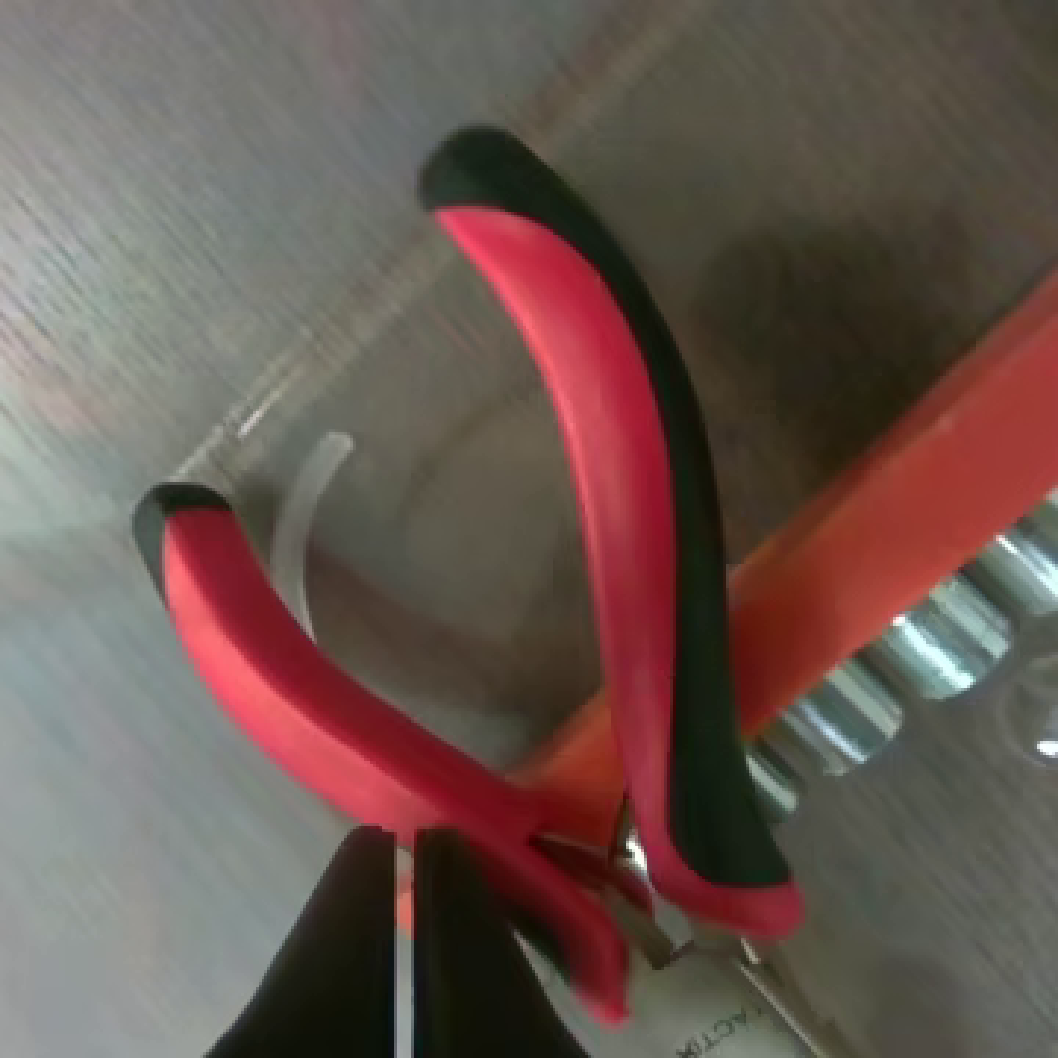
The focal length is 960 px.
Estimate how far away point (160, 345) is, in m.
0.137
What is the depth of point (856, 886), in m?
0.113
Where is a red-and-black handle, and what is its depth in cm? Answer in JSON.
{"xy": [518, 221], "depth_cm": 9.2}
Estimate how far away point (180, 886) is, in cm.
15.3
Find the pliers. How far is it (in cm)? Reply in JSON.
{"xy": [395, 777], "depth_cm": 10.4}
